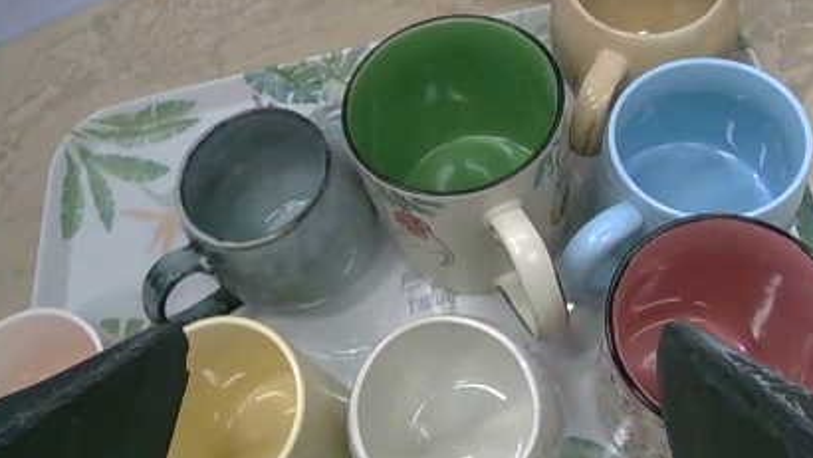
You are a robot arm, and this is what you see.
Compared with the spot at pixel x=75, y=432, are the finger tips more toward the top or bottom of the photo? top
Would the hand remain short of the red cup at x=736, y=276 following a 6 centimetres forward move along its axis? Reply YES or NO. YES
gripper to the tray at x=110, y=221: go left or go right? left
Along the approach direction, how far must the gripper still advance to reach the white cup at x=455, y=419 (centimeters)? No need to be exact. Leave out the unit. 10
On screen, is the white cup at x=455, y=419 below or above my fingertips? below
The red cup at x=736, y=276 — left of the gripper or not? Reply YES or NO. NO
